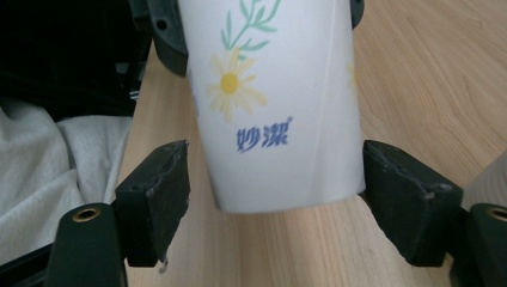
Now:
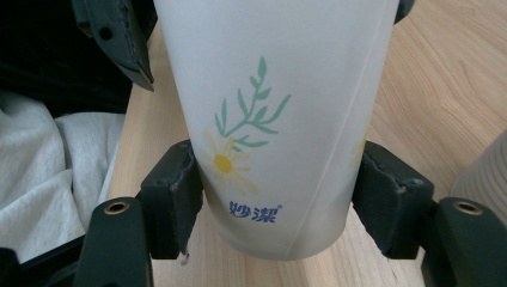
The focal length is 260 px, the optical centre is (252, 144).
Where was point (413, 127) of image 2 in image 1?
[411, 143]
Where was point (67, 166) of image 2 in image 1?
[71, 167]
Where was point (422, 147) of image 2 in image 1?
hidden
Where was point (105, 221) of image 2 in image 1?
on the gripper
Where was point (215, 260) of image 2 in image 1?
[210, 267]
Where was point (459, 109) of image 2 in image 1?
[459, 127]
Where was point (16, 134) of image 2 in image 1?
[24, 135]
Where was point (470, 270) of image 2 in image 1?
on the gripper
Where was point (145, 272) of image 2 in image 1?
on the gripper
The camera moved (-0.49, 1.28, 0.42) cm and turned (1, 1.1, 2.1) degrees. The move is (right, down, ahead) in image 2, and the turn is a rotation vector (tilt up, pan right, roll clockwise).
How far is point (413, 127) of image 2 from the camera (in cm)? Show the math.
Same point in image 1: (411, 143)
Lens distortion: small
With the camera's turn undone = (411, 143) rotated by (-1, -1.1, -2.1) degrees = (404, 142)
Parallax in y = 142 − 127 = 15 px
Pixels from centre = 142 − 144 = -2 px
Depth = (focal length × move down − pixels from centre × move ahead) / parallax = (260 × 1.28 − (-2) × 0.42) / 15 = (332.8 − (-0.84)) / 15 = 333.64 / 15 = 22.2 cm
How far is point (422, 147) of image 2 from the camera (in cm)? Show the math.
Same point in image 1: hidden, so can't triangulate
Depth ≈ 20.5 cm
